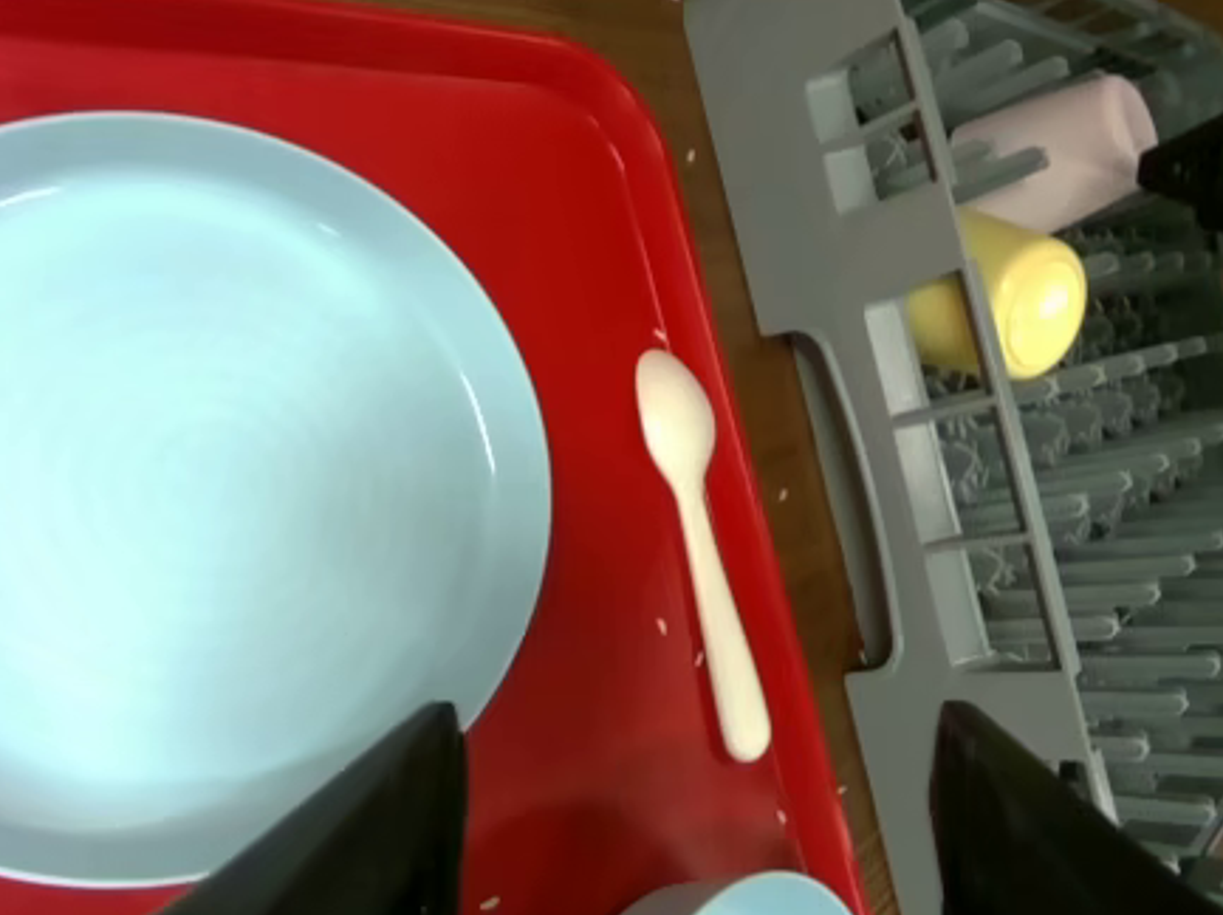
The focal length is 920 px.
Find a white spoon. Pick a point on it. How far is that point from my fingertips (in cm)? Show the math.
Where the fingertips would meet: at (698, 747), depth ≈ 9.5 cm
White spoon: at (670, 396), depth ≈ 34.4 cm
Forward = object depth − fingertip depth = 34.4 − 9.5 = 24.9 cm
Right of the fingertips ≈ -1.3 cm
Down from the fingertips ≈ -4.4 cm
Total distance = √(forward² + right² + down²) = √(24.9² + (-1.3)² + (-4.4)²) = 25.3 cm
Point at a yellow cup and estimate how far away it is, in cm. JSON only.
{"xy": [1029, 266], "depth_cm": 34.2}
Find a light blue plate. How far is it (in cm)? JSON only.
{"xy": [176, 453], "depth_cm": 23.2}
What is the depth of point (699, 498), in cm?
35.0
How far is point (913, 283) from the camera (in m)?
0.35
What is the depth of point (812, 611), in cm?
39.1
